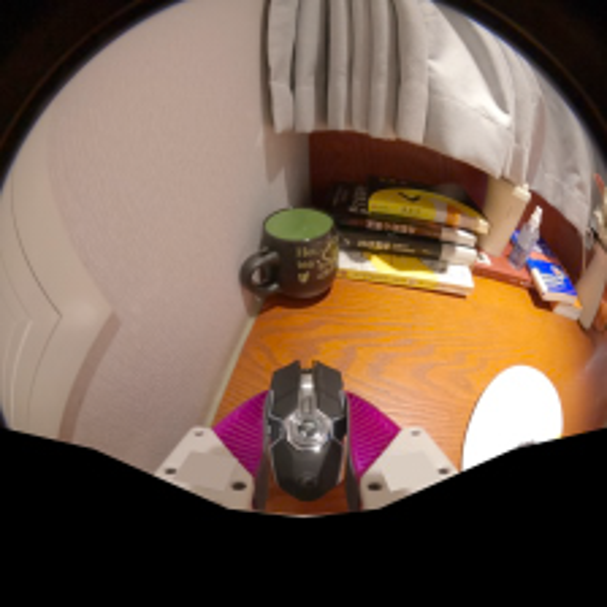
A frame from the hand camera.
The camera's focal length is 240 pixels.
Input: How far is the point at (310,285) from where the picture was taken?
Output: 27.0 cm
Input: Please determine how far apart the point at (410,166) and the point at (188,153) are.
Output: 42.0 cm
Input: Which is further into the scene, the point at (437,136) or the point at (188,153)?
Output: the point at (437,136)
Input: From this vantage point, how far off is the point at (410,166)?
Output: 37.7 cm
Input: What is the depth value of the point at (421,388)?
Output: 21.9 cm
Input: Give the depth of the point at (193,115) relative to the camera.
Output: 11.1 cm
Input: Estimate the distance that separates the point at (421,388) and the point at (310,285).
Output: 17.0 cm
